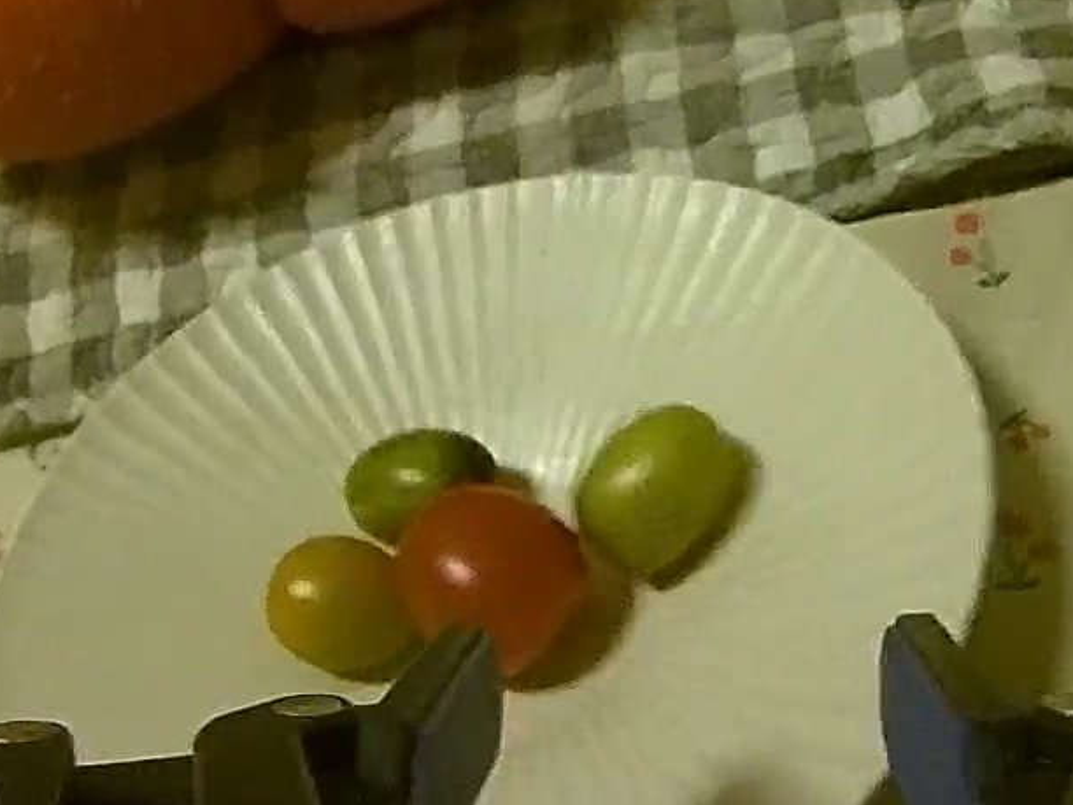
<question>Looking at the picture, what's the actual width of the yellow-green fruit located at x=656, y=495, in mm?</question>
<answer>About 29 mm</answer>
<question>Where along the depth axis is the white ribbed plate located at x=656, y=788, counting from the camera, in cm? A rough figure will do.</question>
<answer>About 22 cm</answer>
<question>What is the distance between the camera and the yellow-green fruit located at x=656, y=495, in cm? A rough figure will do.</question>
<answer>About 26 cm</answer>
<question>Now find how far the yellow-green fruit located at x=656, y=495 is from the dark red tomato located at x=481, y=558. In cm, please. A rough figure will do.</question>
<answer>About 4 cm</answer>
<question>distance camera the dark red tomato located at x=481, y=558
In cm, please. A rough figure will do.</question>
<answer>About 25 cm</answer>
